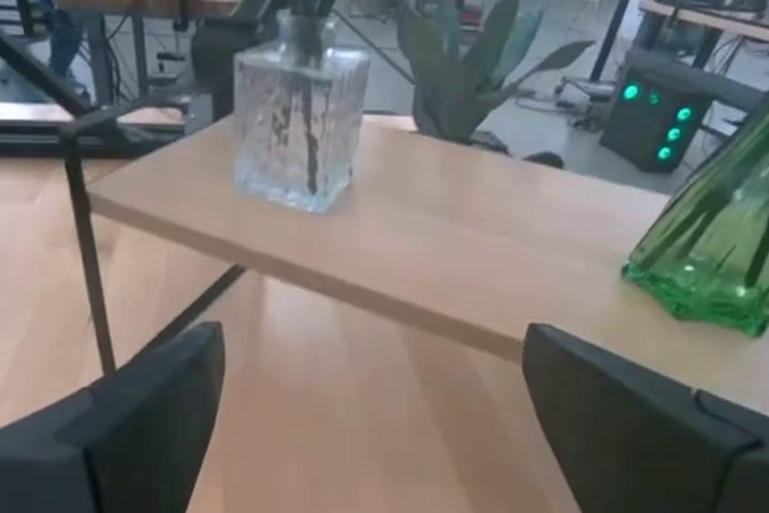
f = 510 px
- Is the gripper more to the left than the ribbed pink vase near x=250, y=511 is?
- This image doesn't seem to have a ribbed pink vase in it.
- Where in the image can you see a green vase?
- x=730, y=238
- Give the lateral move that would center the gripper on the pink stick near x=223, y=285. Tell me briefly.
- I can't answer that: there isn't a pink stick in the photo.
